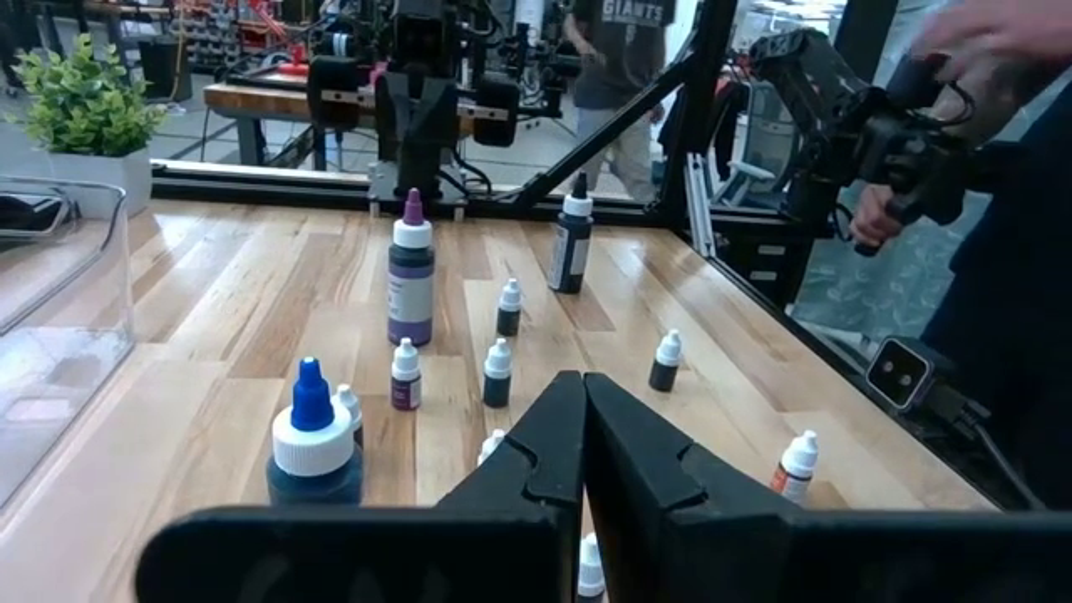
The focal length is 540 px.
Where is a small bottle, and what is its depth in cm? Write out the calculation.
Position in the image: (575, 216)
Endpoints: (564, 292), (581, 173)
Apparent size = sqrt((581 - 564)^2 + (292 - 173)^2) = 120 px
Physical size: about 12.2 cm
Depth = focal length * physical size / apparent size = 540 * 12.2 / 120 = 54.9 cm
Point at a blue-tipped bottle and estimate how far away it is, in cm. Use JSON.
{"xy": [314, 463], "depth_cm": 19.0}
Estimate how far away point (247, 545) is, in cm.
3.5
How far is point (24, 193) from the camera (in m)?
0.509
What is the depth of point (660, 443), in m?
0.075
